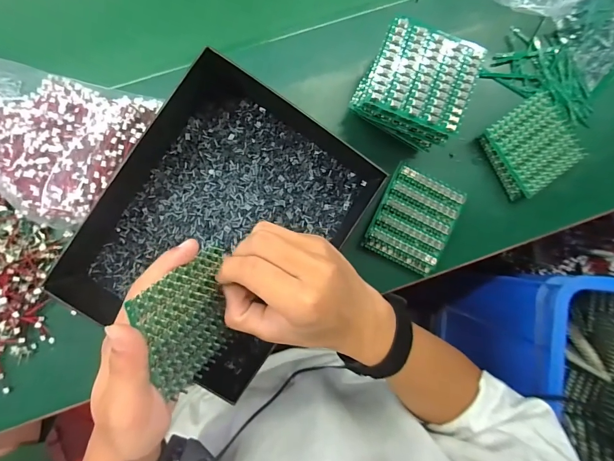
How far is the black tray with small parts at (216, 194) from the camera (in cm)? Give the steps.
Opposite edges: (261, 82), (100, 325)
Physical size: about 27.7 cm
Apparent size = sqrt((261 - 100)^2 + (325 - 82)^2) = 291 px
Focal length: about 360 px
Depth = focal length * physical size / apparent size = 360 * 27.7 / 291 = 34.3 cm
